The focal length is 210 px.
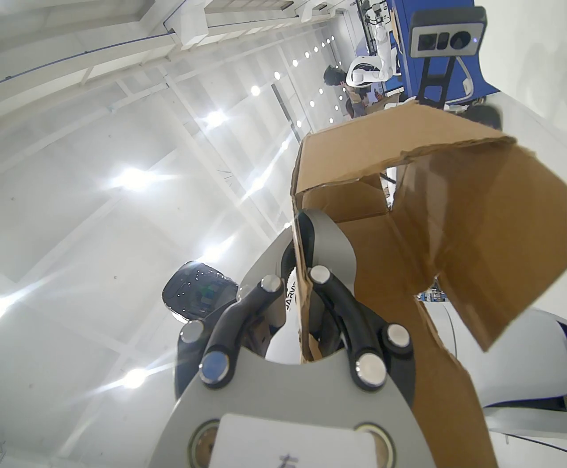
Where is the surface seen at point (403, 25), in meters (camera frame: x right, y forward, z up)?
(0.481, 0.918, 0.884)

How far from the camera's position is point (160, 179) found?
3.617 metres

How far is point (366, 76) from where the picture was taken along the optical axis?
1.770 m

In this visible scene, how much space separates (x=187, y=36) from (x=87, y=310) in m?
4.978

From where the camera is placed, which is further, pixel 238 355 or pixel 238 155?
pixel 238 155

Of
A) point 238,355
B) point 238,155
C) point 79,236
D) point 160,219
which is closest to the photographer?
point 238,355

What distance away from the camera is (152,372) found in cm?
320.4

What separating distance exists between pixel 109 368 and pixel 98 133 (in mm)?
3601

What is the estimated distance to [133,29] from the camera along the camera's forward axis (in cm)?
341.4

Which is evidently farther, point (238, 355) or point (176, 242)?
point (176, 242)

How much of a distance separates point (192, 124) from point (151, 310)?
3.532m

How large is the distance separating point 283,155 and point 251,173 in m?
1.330

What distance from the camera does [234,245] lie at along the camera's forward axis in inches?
175.62

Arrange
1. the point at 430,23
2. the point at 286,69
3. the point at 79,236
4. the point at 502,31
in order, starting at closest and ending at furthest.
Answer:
1. the point at 430,23
2. the point at 502,31
3. the point at 79,236
4. the point at 286,69

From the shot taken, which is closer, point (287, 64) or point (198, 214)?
point (198, 214)

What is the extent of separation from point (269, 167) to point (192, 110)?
7.052ft

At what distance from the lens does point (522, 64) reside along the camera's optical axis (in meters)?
0.337

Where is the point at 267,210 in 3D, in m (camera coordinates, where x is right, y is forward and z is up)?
(-0.639, 5.244, 0.297)

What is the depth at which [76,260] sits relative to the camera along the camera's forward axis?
276.4 cm

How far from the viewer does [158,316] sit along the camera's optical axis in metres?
3.394

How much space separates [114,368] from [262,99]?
6.357 metres

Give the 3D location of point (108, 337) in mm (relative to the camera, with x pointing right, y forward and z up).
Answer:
(-2824, 2894, -1738)

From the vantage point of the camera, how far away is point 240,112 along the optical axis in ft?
16.254
